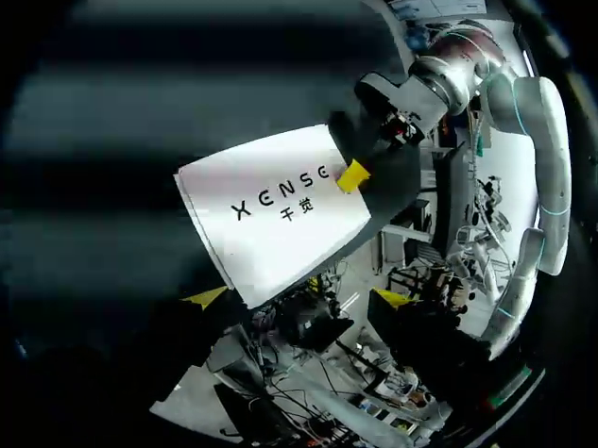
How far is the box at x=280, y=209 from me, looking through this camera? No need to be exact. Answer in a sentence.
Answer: Looking through the camera, the box at x=280, y=209 is about 8 in away.
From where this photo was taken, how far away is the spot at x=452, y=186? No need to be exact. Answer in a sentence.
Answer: The distance from the camera to the spot at x=452, y=186 comes out to 37 in.
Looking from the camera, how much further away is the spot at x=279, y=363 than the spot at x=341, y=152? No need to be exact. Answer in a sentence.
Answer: Measured from the camera, the spot at x=279, y=363 sits behind the spot at x=341, y=152 by 24 in.
